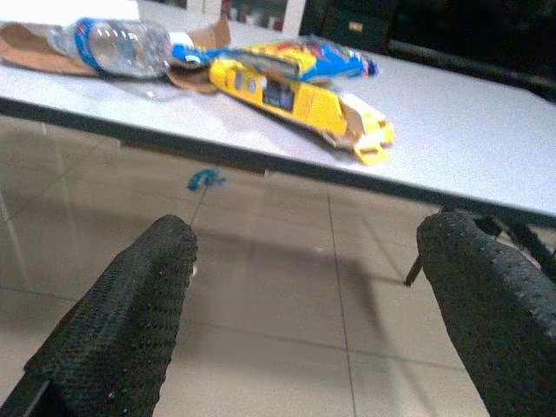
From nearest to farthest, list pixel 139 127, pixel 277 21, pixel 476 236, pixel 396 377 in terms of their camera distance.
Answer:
pixel 476 236
pixel 139 127
pixel 396 377
pixel 277 21

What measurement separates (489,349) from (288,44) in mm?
339

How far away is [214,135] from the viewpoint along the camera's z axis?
0.997 feet

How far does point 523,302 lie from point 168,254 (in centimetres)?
7.0

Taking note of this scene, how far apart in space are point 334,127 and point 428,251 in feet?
0.72

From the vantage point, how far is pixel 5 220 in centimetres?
106.6

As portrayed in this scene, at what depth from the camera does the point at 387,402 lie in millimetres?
856

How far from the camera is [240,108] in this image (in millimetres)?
366

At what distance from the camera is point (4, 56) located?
0.34 m

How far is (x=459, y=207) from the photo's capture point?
311 millimetres

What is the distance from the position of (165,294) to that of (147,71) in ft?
1.09

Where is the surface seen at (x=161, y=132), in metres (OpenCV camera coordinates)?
(-0.099, -0.064, 0.292)

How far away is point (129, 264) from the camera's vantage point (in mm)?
72

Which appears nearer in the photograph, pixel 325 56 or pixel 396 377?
pixel 325 56

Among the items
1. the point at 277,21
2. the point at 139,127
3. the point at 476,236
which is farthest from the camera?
the point at 277,21

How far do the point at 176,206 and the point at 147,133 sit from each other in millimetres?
1043

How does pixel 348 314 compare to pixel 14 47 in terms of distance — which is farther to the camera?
pixel 348 314

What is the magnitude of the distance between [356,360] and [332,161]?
782 millimetres

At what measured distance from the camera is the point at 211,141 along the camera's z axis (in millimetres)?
294

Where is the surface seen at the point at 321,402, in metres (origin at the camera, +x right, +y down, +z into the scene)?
(0.097, 0.455, 0.825)

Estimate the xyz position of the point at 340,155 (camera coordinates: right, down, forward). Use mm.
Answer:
(55, -49, 319)

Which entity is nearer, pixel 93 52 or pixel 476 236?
pixel 476 236

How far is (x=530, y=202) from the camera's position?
319 millimetres
